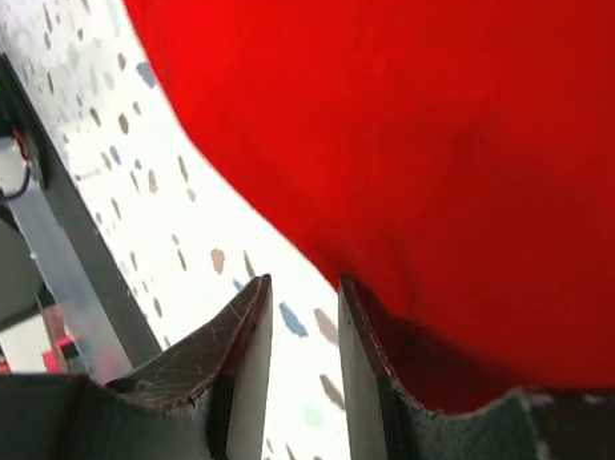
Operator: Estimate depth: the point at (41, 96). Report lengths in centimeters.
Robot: 46.6 cm
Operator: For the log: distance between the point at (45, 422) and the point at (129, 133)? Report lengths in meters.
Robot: 0.285 m
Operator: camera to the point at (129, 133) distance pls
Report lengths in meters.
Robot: 0.297 m
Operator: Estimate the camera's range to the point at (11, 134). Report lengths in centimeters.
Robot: 56.5 cm
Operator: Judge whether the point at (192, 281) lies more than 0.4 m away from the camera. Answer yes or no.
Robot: no
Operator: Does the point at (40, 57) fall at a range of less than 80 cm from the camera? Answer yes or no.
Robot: yes
